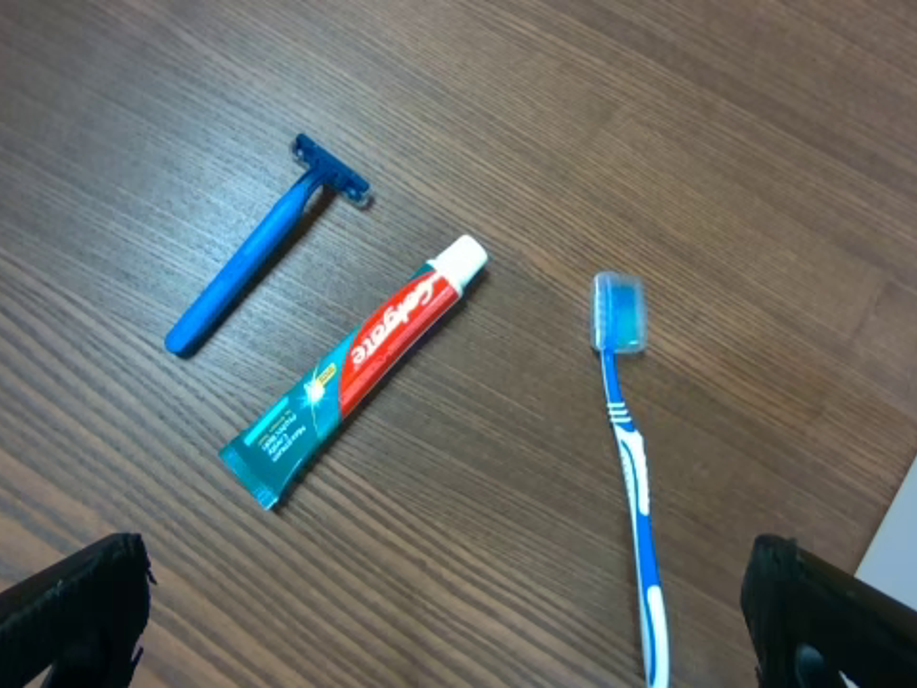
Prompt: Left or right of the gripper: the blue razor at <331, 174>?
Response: left

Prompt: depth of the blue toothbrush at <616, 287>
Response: 28.5 cm

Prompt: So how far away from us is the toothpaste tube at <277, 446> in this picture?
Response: 26.1 cm

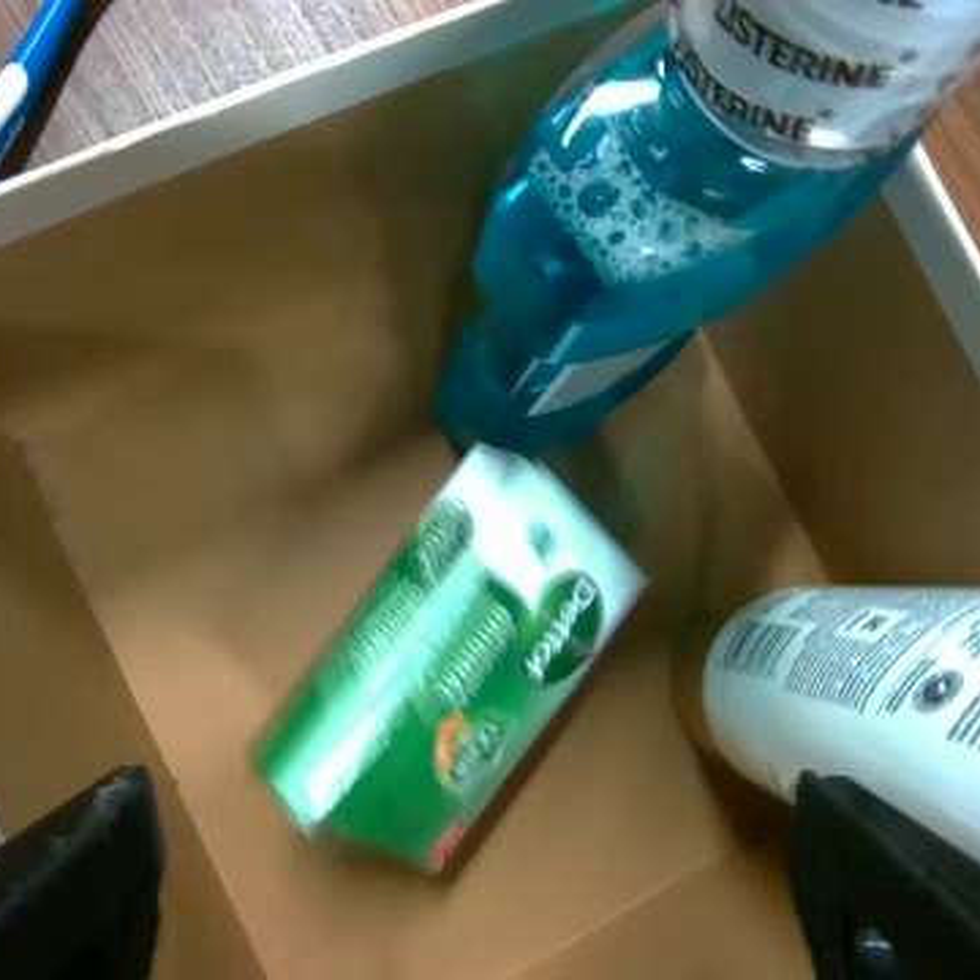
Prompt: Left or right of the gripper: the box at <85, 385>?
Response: left

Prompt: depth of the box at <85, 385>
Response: 21.6 cm

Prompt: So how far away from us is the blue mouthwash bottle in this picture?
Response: 10.4 cm

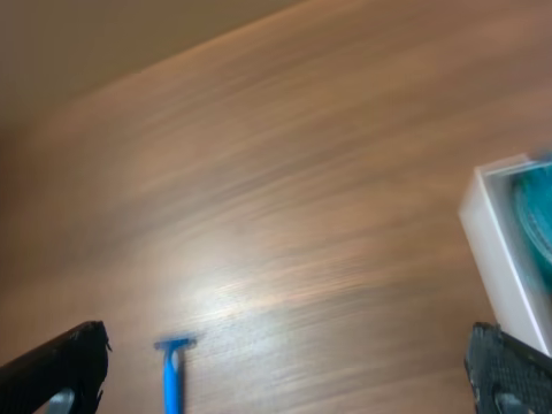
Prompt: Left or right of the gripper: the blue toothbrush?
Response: left

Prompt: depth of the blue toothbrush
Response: 39.8 cm

